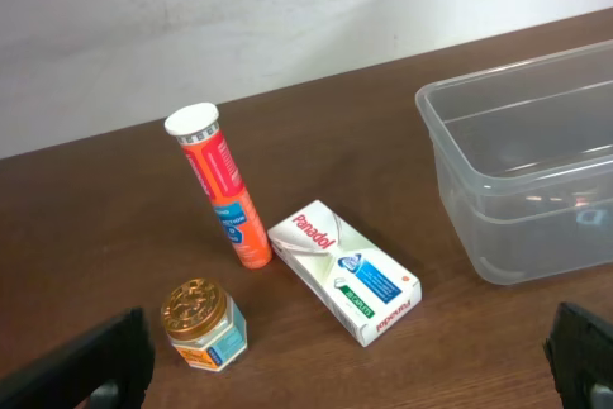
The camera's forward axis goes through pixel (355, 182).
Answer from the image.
What are the components, in inches, of the vector that starts at the fingertips and ends at the slim orange tube? Use camera axes x forward, y right, z up.
Answer:
(6.3, -3.9, 2.7)
Starting at the gripper's fingertips, how far do you go along each camera axis (x forward, y right, z up) to get to the little gold-lidded jar? Answer in inches as x, y, z.
Answer:
(5.8, -3.5, -1.9)
